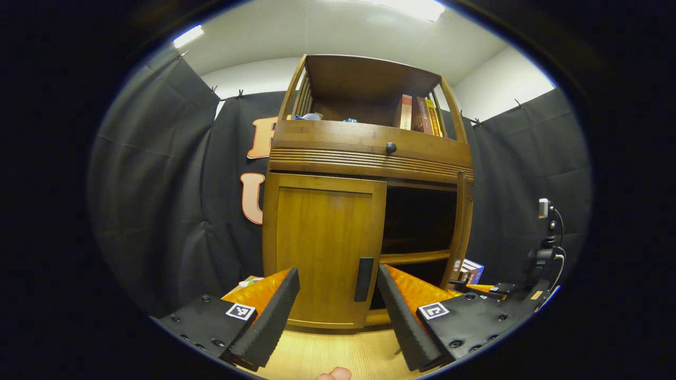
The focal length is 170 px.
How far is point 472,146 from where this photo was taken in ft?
2.622

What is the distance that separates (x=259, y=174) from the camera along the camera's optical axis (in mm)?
844

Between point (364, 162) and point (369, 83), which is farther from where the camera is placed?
point (369, 83)

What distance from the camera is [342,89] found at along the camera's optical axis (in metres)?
0.690

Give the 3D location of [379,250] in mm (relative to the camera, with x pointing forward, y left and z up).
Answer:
(374, -103, -157)

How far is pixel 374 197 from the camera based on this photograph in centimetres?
37.7

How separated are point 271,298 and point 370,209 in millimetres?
316

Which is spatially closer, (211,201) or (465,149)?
(465,149)

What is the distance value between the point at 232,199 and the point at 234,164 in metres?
0.241

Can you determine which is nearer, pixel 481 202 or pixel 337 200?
pixel 337 200

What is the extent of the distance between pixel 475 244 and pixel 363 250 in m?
0.851

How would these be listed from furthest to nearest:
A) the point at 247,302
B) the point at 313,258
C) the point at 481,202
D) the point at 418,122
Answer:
the point at 481,202 > the point at 418,122 > the point at 313,258 > the point at 247,302

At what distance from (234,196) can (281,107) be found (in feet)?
2.305

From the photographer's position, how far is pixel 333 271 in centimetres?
36.9

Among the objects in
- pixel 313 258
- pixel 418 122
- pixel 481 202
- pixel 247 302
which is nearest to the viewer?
pixel 247 302

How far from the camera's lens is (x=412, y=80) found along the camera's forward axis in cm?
53.7

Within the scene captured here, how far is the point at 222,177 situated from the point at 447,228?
1164mm

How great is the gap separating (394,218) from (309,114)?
1.809 ft

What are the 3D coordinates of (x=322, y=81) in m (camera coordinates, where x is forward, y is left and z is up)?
(0.631, 0.069, 0.599)

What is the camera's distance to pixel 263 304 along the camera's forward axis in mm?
78

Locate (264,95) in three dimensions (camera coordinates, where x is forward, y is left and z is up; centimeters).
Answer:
(91.4, 50.4, 77.3)

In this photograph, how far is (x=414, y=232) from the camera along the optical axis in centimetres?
65.4

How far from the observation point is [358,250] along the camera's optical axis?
0.372m
